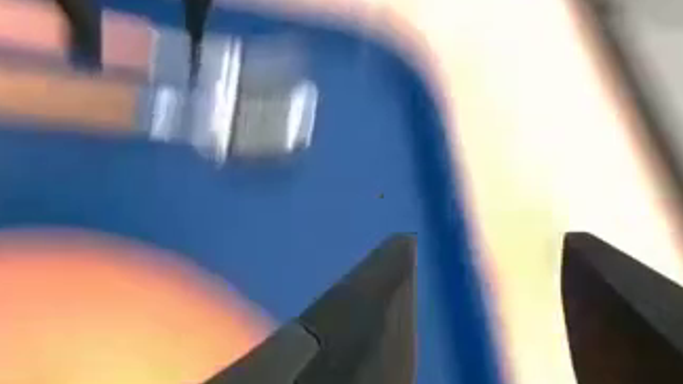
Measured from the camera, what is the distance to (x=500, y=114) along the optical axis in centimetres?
50.5

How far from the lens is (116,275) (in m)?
0.335

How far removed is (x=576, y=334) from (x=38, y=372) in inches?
10.33

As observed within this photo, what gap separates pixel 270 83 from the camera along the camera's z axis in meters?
0.445

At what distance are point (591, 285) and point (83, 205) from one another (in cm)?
31.1

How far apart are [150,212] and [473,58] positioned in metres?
0.288

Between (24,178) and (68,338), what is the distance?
9.0cm

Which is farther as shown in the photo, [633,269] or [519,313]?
[519,313]

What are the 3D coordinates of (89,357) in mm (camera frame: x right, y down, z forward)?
(-106, 70, 310)

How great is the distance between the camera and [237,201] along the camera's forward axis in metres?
0.385

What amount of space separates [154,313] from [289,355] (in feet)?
0.902

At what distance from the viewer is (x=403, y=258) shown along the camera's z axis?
0.095m

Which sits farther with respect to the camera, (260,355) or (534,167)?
(534,167)

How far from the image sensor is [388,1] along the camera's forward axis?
0.538 metres

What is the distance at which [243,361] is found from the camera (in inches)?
2.67

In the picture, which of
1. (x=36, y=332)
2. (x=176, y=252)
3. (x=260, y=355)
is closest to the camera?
(x=260, y=355)

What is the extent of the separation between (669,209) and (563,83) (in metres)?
0.134

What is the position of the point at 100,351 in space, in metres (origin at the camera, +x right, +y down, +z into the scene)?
(-0.103, 0.068, 0.313)

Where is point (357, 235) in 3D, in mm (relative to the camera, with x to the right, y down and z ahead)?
(10, 25, 399)

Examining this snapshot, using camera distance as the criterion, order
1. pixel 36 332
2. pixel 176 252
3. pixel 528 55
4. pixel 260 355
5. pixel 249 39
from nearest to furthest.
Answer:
1. pixel 260 355
2. pixel 36 332
3. pixel 176 252
4. pixel 249 39
5. pixel 528 55

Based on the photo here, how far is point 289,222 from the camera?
1.278 feet

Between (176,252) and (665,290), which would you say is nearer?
(665,290)

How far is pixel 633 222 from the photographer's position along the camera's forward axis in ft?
1.594
